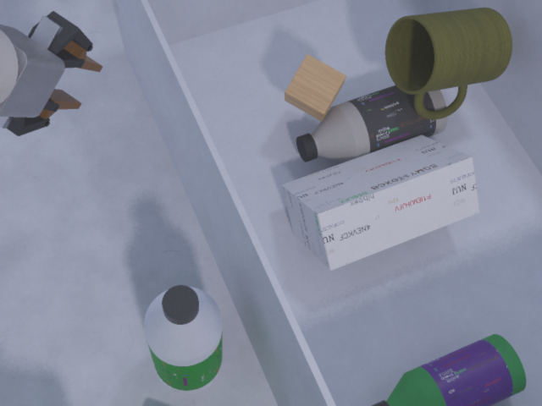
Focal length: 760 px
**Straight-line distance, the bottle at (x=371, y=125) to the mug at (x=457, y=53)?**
around 12.1 cm

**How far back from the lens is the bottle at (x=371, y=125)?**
around 83.8 cm

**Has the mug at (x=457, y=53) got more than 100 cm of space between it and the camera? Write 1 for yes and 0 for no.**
0

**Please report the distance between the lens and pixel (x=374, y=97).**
around 85.5 cm

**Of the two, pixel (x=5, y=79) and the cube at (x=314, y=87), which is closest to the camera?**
pixel (x=5, y=79)

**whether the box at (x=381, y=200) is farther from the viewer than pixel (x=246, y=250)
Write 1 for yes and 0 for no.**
1

